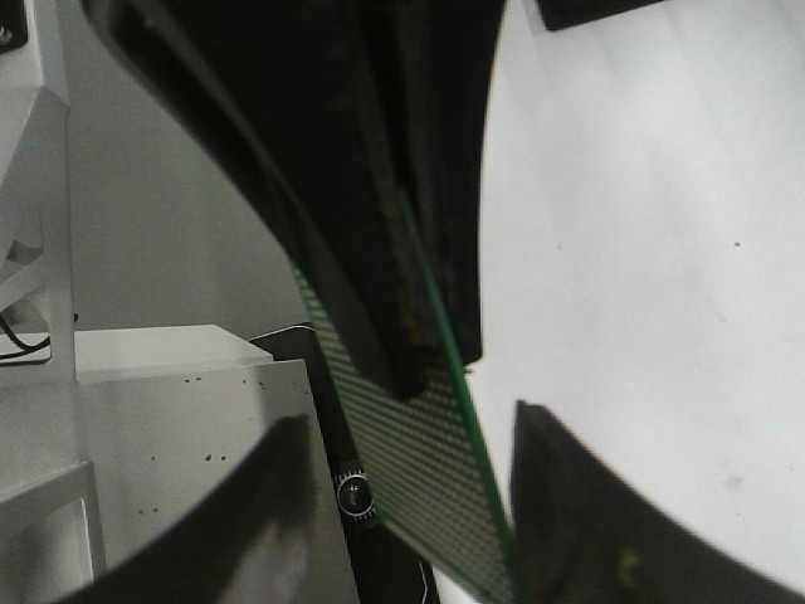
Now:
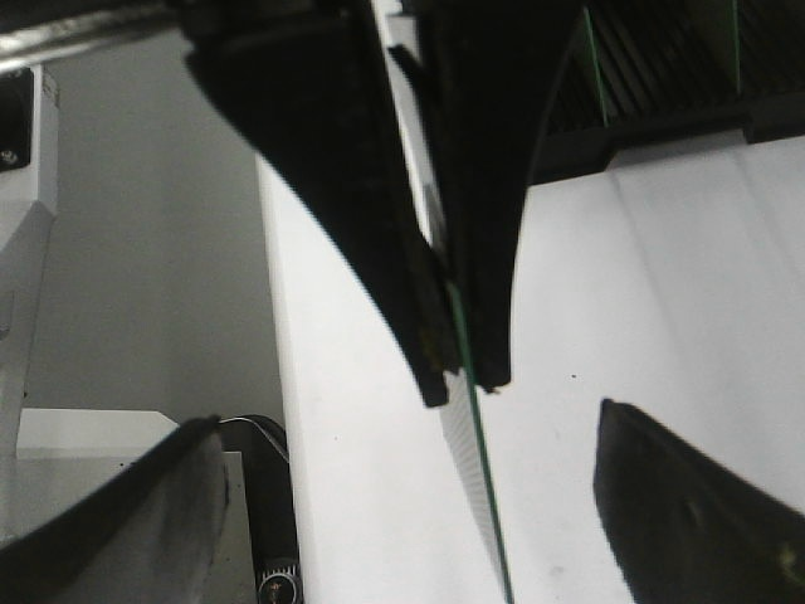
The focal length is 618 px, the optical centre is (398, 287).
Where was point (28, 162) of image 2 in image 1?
[26, 39]
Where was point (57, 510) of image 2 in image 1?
[127, 432]
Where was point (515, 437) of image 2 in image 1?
[668, 321]
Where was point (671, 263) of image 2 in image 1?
out of view
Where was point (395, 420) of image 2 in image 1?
[512, 312]
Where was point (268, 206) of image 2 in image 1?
hidden
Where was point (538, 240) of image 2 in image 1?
[678, 68]
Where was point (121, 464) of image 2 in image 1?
[187, 381]
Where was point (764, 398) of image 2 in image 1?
out of view
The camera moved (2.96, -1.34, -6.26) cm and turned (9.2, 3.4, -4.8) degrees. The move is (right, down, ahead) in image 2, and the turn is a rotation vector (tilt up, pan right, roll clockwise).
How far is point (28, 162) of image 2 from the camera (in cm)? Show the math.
Match in image 1: (26, 39)
Lens distortion: small
Corrected for the turn = (26, 39) rotated by (-9.2, -3.4, 4.8) degrees = (14, 111)
Parallax in y = 111 − 162 = -51 px
Pixels from centre = 111 − 287 = -176 px
Depth = (focal length × move down − pixels from centre × move ahead) / parallax = (618 × (-1.34) − (-176) × (-6.26)) / (-51) = (-828.12 − 1101.76) / (-51) = -1929.88 / (-51) = 37.8 cm
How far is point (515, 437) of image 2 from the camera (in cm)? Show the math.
Match in image 1: (668, 321)
Lens distortion: small
Corrected for the turn = (668, 321) rotated by (-9.2, -3.4, 4.8) degrees = (623, 441)
Parallax in x = 623 − 515 = 108 px
Pixels from centre = 623 − 398 = 225 px
Depth = (focal length × move right − pixels from centre × move ahead) / parallax = (618 × 2.96 − 225 × (-6.26)) / 108 = (1829.28 − (-1408.5)) / 108 = 3237.78 / 108 = 30.0 cm
